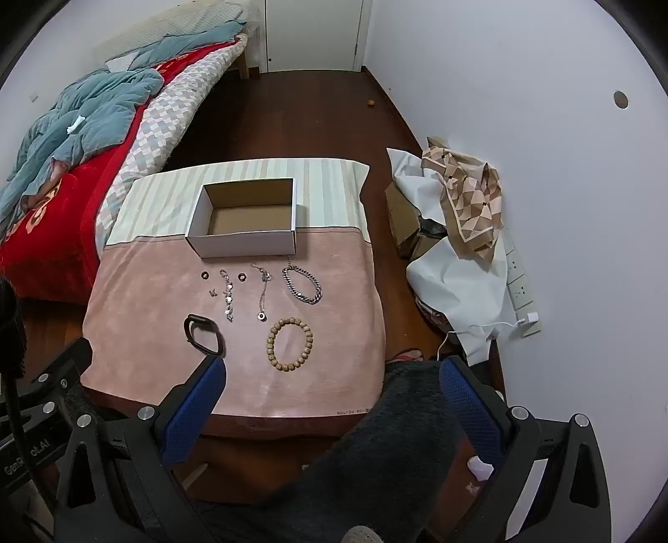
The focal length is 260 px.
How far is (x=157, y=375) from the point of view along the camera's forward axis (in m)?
0.34

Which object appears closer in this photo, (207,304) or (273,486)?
(207,304)

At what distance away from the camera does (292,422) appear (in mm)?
336

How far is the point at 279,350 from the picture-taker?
37.9cm

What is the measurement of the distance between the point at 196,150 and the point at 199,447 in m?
1.46

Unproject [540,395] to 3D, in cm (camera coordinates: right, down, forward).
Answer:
(64.0, 34.4, 54.0)

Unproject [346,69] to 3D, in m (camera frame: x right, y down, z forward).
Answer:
(0.141, -2.035, 1.808)

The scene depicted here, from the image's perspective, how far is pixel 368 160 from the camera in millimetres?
1235

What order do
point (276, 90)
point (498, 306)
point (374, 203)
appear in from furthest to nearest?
1. point (276, 90)
2. point (374, 203)
3. point (498, 306)

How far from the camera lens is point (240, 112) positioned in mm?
1383

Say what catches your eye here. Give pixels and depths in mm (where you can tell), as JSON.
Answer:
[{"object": "black smart band", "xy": [203, 334]}, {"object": "thin pendant chain", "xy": [262, 296]}, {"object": "charm bracelet", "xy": [228, 298]}, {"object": "heavy silver curb-link bracelet", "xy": [302, 284]}, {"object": "white cardboard box", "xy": [246, 246], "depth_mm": 411}, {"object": "striped cloth", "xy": [159, 196], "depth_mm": 486}]

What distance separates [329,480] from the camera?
0.830 feet

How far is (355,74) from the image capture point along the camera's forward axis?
5.888 feet

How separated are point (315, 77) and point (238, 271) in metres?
2.19

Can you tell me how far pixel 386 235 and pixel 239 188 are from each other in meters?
0.72

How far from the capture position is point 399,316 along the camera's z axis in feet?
2.92

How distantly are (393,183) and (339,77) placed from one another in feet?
5.37

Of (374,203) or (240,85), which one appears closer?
(374,203)
